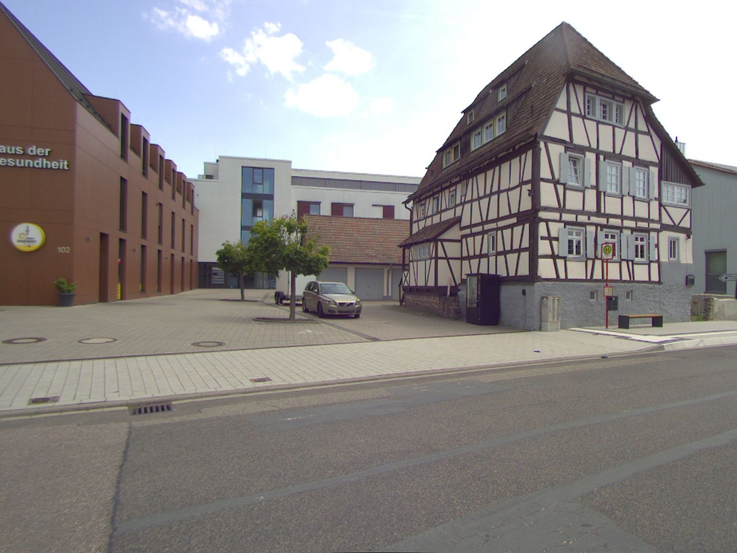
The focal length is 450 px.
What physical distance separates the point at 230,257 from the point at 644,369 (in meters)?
23.5

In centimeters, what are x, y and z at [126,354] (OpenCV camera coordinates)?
(-465, 145, 888)

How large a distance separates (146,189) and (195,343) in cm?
2012

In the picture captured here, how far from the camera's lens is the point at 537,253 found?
1578 cm

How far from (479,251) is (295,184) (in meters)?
29.6

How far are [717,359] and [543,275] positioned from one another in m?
6.71

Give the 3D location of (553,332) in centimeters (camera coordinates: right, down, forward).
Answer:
(588, 171, 1415)

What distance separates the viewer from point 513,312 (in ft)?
54.2

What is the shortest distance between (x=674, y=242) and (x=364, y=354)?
16946mm

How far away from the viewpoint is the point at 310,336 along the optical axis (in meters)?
11.6

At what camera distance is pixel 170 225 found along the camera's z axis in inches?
1317

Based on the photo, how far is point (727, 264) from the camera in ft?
93.5

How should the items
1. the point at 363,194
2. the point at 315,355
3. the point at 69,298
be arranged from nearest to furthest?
the point at 315,355 < the point at 69,298 < the point at 363,194

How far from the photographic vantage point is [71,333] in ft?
34.3

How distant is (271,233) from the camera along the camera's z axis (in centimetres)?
1531

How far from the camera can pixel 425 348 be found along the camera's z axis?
10.8 m

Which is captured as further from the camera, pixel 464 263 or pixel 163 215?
pixel 163 215

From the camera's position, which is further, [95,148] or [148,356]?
[95,148]

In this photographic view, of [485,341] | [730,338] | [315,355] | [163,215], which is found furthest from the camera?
[163,215]

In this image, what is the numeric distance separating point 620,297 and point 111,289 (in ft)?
73.3

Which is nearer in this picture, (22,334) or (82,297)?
(22,334)

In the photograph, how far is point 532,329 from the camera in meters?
14.6

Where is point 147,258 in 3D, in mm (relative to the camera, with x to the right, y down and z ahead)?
(-13073, -1040, 27343)
